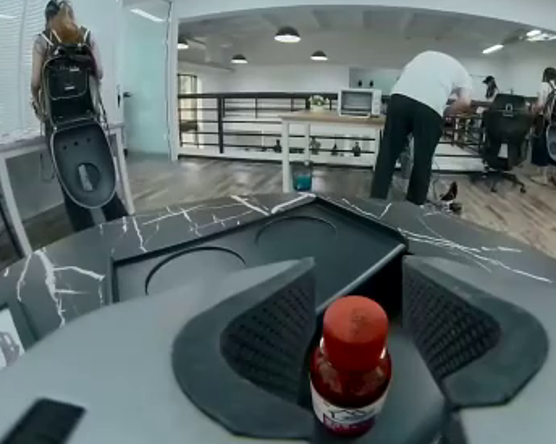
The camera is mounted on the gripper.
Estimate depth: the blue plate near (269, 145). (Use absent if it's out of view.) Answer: absent
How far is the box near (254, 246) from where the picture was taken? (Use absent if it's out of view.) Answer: about 0.25 metres
